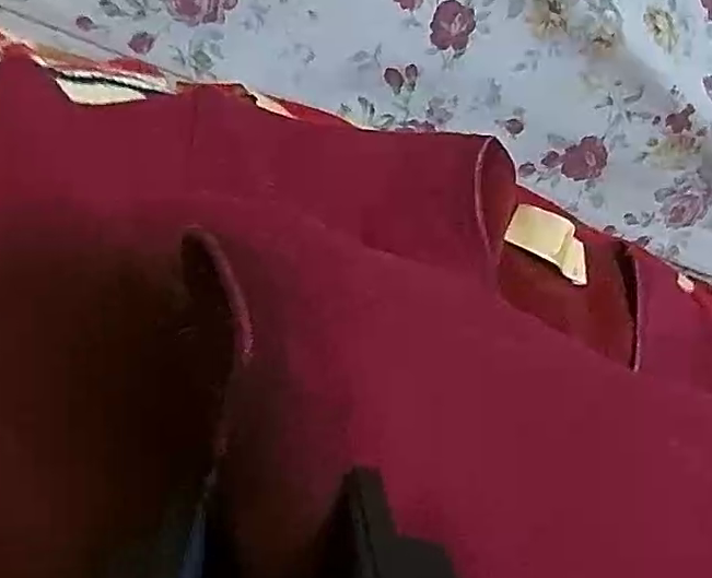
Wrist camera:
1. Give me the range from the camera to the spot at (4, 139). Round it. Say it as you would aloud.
fifteen centimetres
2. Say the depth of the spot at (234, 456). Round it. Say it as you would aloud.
eleven centimetres
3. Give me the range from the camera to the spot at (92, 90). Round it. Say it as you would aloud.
twenty-two centimetres
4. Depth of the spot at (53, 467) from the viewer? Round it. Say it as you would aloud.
eleven centimetres
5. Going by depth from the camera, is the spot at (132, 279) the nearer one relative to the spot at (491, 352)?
yes
